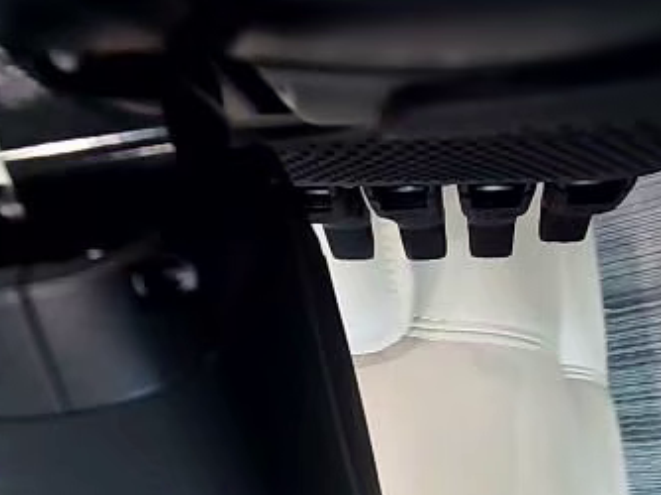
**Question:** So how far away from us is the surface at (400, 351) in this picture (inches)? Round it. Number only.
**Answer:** 11

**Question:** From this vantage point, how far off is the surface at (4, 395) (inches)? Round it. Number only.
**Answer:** 2

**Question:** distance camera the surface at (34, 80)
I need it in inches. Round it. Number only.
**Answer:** 2

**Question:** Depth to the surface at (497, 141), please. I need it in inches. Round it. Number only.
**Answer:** 3

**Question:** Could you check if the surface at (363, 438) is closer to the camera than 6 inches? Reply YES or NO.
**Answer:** YES

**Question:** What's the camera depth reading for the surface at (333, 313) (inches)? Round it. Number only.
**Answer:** 3

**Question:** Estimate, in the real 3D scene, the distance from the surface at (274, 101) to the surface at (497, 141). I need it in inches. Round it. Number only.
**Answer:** 1

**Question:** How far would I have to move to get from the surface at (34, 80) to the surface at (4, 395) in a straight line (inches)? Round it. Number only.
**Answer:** 1

